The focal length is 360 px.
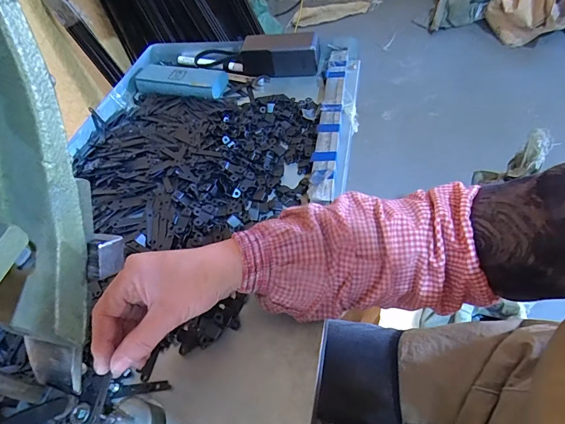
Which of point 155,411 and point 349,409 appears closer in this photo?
point 155,411

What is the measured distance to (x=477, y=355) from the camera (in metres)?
0.48

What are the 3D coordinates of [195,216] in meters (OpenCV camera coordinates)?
(-0.105, 0.005, 0.435)

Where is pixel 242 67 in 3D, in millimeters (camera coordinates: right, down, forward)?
(-70, -252, 632)

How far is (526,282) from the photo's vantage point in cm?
29.6

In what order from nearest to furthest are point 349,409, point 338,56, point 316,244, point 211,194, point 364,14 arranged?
point 316,244 → point 211,194 → point 349,409 → point 338,56 → point 364,14

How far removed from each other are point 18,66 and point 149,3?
1484mm

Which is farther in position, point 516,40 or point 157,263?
point 516,40

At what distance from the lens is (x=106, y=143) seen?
1.785 ft

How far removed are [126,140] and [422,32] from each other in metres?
2.17

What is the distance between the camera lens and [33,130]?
164 mm

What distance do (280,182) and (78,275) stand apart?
0.31 metres

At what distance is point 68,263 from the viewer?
0.19 m

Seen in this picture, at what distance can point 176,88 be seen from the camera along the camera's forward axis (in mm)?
614

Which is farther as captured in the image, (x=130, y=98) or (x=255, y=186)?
(x=130, y=98)

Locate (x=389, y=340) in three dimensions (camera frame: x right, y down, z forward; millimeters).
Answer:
(157, 189, 531)

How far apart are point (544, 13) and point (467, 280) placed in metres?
2.25

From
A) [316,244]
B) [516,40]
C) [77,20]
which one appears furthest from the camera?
[516,40]

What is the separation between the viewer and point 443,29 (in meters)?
2.12

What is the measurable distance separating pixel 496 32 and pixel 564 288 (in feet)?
7.40

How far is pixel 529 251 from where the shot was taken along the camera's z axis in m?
0.28

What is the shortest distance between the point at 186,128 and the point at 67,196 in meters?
0.39

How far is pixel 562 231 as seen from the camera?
0.849 feet
